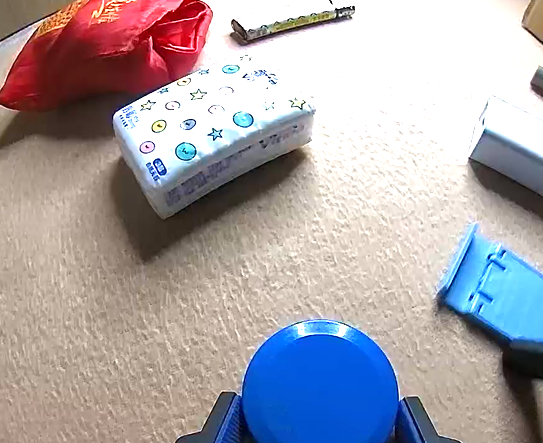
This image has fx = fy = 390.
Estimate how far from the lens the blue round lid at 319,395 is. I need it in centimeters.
Approximately 10.0 cm
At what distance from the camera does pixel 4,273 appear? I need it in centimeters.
Approximately 14.5 cm
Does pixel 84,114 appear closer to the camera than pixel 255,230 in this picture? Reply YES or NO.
NO
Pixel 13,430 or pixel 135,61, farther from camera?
Pixel 135,61
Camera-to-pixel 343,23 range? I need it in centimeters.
Approximately 23.1 cm
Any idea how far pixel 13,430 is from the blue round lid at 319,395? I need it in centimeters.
Approximately 12.0 cm
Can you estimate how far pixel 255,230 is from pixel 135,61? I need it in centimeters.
Approximately 10.2 cm
